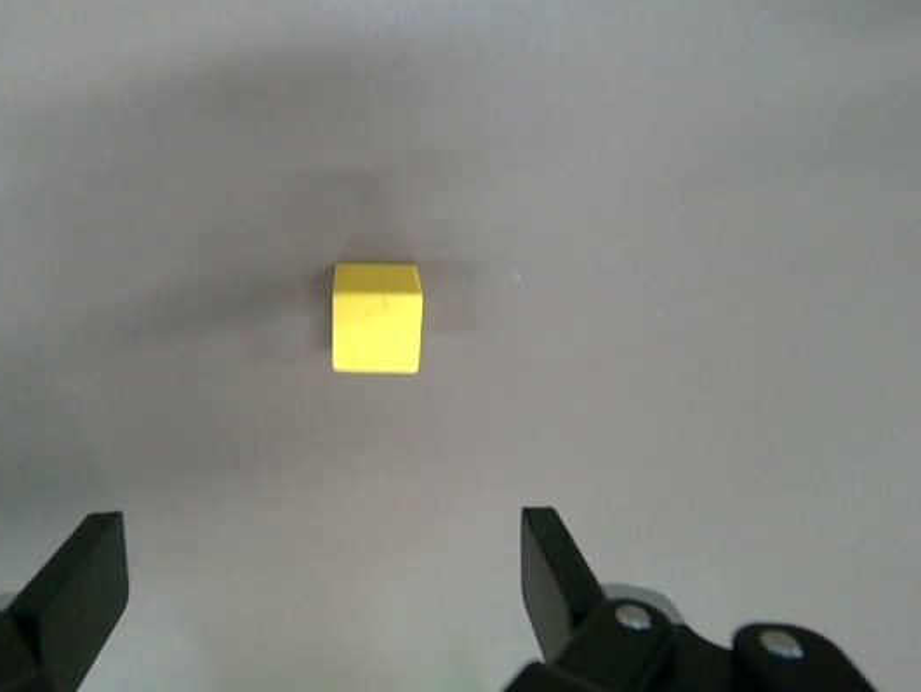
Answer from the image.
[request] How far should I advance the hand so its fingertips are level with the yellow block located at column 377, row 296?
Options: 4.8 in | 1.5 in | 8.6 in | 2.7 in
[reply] 8.6 in
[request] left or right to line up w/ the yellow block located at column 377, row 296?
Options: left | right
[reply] right
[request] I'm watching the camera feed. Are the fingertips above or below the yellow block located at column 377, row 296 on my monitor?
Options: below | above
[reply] below
